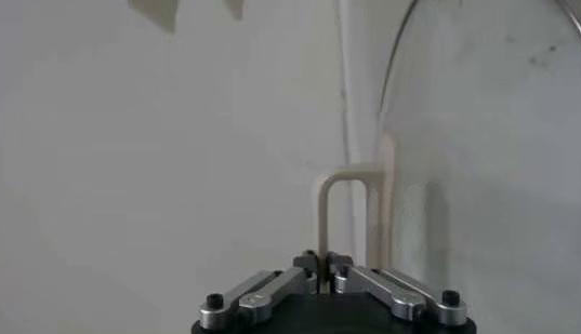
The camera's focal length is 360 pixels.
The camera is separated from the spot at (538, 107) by 125 mm.
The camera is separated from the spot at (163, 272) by 601 mm.
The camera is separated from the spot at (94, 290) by 605 mm.
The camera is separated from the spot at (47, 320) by 609 mm.
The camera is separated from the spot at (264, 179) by 590 mm.
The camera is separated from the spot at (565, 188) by 114 mm.
